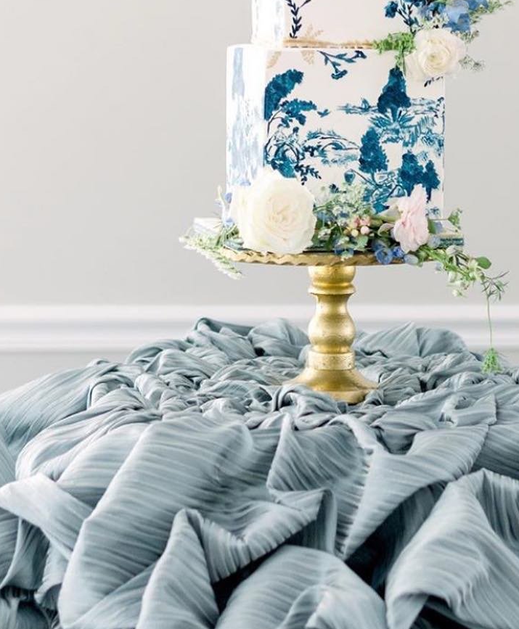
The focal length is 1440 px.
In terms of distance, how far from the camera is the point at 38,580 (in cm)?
141

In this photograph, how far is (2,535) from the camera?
1411mm

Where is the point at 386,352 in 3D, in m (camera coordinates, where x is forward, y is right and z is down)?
(2.03, 0.18, 0.05)

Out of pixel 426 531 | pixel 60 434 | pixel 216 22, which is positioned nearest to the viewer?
pixel 426 531

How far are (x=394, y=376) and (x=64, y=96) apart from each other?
1.08 m

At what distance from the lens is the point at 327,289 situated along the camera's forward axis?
1.72 metres

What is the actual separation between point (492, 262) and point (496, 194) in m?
0.13

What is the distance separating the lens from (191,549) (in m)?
1.32

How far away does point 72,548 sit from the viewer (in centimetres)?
136

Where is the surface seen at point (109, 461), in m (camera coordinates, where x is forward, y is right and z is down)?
(1.42, -0.15, 0.14)

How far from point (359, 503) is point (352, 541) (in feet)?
0.17

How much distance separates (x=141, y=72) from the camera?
2.63 meters

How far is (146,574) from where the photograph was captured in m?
1.33

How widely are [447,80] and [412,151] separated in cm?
96

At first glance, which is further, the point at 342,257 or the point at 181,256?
the point at 181,256

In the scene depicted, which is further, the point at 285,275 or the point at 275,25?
the point at 285,275

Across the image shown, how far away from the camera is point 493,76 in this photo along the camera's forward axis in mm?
2652

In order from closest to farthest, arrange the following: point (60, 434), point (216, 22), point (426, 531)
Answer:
1. point (426, 531)
2. point (60, 434)
3. point (216, 22)

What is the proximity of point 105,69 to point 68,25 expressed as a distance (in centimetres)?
10

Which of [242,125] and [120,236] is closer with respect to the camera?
[242,125]

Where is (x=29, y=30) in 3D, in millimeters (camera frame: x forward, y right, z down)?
(2624, -420, -518)

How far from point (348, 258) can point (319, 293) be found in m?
0.10

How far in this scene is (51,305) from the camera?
2.70 m
